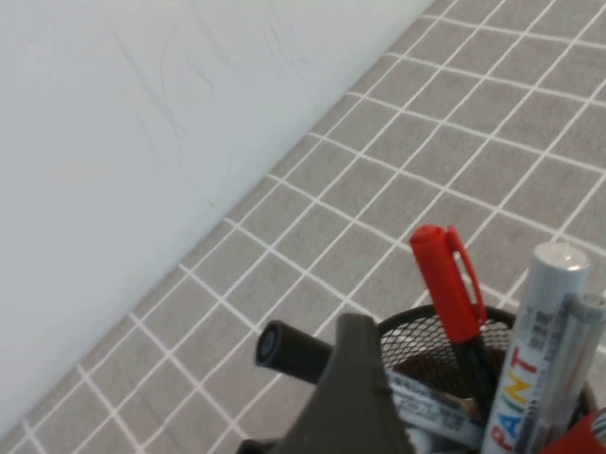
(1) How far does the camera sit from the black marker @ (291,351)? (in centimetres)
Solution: The depth of the black marker @ (291,351) is 18.5 cm.
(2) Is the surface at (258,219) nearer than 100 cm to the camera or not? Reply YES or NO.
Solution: YES.
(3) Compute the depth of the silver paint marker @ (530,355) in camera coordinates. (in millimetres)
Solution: The silver paint marker @ (530,355) appears at a camera distance of 172 mm.
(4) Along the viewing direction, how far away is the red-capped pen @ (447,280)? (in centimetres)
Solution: The distance between the lens and the red-capped pen @ (447,280) is 19.2 cm.
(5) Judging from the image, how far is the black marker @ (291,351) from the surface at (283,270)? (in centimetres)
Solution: The distance from the black marker @ (291,351) to the surface at (283,270) is 20.8 cm.
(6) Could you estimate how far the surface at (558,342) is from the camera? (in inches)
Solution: In camera coordinates, the surface at (558,342) has a depth of 6.5 in.
